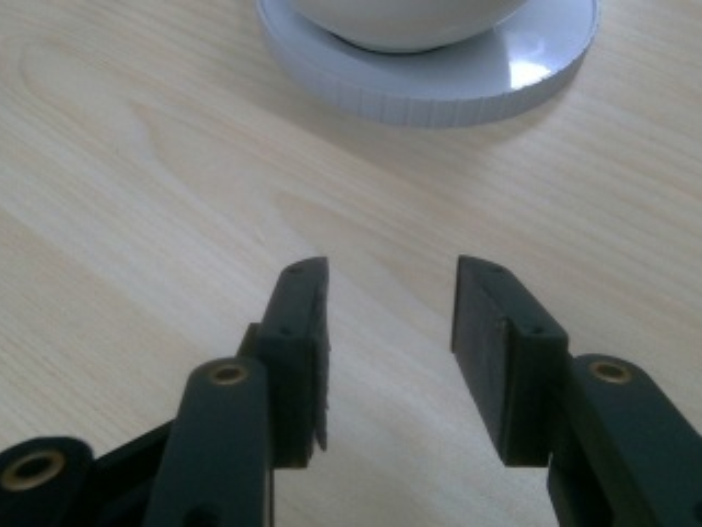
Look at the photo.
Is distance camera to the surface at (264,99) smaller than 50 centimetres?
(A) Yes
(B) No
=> (A)
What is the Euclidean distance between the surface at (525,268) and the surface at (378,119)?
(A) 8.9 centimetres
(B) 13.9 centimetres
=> (A)
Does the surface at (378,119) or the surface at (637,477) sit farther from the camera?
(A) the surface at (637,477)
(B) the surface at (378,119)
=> (B)
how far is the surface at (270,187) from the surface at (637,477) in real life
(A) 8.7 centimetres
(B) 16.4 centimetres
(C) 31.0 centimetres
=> (B)
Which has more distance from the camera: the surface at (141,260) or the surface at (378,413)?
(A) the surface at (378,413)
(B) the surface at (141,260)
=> (B)
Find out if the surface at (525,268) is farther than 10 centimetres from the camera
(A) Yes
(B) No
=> (A)
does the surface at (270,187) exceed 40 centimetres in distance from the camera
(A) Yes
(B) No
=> (B)
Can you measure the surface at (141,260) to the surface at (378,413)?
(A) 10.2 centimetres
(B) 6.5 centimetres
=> (A)
